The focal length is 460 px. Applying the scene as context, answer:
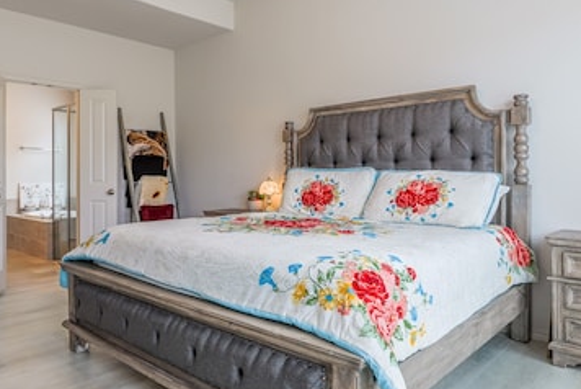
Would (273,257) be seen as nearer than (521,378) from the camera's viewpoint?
Yes

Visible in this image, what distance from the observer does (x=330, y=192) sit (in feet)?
11.1

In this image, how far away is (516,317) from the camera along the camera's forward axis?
297 centimetres

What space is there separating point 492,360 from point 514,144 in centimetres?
132

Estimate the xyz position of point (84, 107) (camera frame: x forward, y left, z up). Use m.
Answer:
(4.53, 2.15, 0.91)

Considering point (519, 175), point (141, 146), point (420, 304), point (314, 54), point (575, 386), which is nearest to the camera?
point (420, 304)

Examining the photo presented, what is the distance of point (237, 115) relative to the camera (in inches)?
189

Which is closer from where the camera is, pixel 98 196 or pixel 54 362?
pixel 54 362

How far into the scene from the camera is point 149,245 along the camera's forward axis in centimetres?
217

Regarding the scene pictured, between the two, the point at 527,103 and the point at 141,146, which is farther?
the point at 141,146

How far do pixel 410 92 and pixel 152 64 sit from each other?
3.15 meters

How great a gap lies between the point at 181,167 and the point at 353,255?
4.12 m

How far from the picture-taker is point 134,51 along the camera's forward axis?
5056 mm

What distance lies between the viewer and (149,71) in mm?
5228

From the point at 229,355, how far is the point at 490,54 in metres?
2.65

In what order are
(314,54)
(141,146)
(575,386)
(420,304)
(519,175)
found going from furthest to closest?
(141,146) > (314,54) > (519,175) > (575,386) > (420,304)

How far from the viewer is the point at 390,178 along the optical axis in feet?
10.5

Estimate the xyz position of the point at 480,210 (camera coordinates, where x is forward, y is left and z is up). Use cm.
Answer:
(279, -109, -8)

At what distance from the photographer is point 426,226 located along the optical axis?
2.75m

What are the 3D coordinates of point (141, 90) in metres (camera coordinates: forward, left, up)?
(5.15, 1.75, 1.21)

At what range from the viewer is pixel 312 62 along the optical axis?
4.15m

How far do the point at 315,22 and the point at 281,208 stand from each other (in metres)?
1.74

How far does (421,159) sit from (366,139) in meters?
0.47
